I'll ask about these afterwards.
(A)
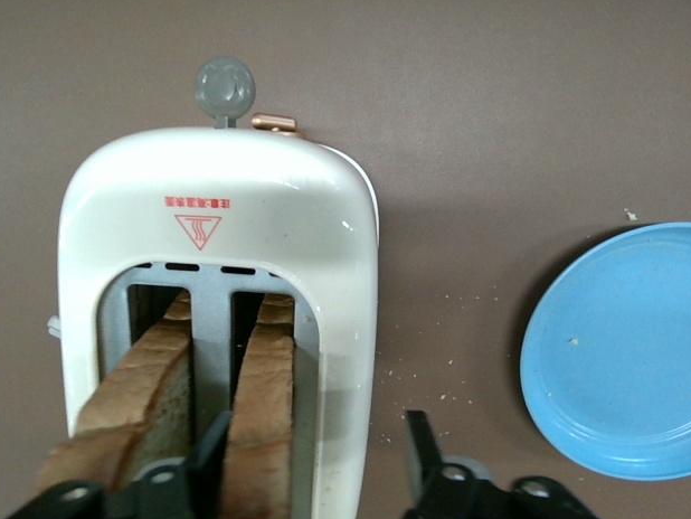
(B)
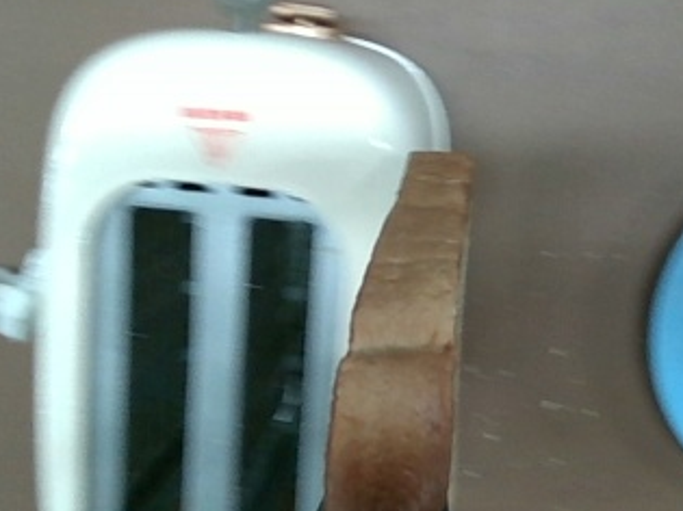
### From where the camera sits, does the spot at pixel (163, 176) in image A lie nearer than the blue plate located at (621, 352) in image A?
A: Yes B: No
A

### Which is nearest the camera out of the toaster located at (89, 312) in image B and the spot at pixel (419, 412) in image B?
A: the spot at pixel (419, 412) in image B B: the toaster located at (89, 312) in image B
A

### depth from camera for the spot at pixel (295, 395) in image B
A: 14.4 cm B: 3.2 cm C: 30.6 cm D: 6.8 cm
C

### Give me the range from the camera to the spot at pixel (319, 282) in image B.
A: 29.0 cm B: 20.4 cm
A

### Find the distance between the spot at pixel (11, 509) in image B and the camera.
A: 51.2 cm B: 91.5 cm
A

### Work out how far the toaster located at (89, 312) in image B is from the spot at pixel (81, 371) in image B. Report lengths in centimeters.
2.0 cm

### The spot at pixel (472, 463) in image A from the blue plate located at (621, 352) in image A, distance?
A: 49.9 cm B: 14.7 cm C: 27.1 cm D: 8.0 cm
B

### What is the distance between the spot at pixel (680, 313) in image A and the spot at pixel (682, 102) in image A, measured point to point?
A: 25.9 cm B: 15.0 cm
B

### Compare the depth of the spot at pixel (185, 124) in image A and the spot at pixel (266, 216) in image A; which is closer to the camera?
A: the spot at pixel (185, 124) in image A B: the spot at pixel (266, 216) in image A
B

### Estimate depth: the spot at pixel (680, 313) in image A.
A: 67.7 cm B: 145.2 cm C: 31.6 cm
C

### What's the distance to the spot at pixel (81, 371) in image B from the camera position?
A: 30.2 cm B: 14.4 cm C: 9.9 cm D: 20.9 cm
A

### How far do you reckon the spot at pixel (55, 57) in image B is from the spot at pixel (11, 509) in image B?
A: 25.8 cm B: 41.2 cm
A

